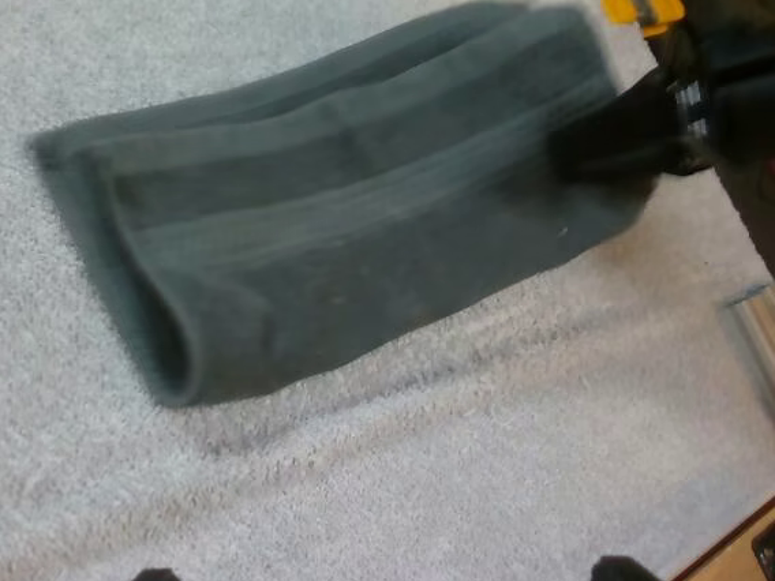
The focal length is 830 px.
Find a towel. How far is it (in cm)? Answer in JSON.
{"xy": [340, 243], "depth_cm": 35.3}
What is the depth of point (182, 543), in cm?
27.6
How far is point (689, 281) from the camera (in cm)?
48.0
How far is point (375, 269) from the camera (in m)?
0.361
